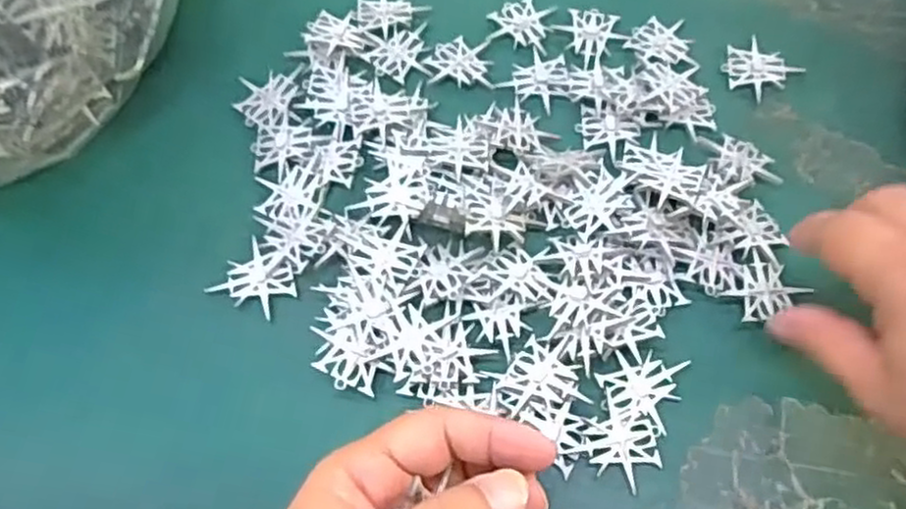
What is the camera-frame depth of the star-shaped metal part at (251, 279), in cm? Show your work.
Opposite edges: (205, 292), (297, 291)
Physical size across the line of sight: about 4.2 cm
Size in the image = sqrt((297 - 205)^2 + (292 - 291)^2) = 92 px
Focal length: about 730 px
Distance = focal length * physical size / size in the image = 730 * 4.2 / 92 = 33.3 cm
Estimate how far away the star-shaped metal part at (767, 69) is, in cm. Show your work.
Opposite edges: (727, 47), (785, 87)
Physical size across the line of sight: about 3.6 cm
Size in the image = sqrt((785 - 727)^2 + (87 - 47)^2) = 70 px
Distance = focal length * physical size / size in the image = 730 * 3.6 / 70 = 37.5 cm
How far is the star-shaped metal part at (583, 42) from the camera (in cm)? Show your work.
Opposite edges: (619, 16), (580, 58)
Physical size across the line of sight: about 3.0 cm
Size in the image = sqrt((619 - 580)^2 + (58 - 16)^2) = 57 px
Distance = focal length * physical size / size in the image = 730 * 3.0 / 57 = 38.4 cm
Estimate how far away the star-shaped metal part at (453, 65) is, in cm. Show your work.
Opposite edges: (423, 65), (489, 65)
Physical size across the line of sight: about 3.4 cm
Size in the image = 489 - 423 = 66 px
Distance = focal length * physical size / size in the image = 730 * 3.4 / 66 = 37.6 cm
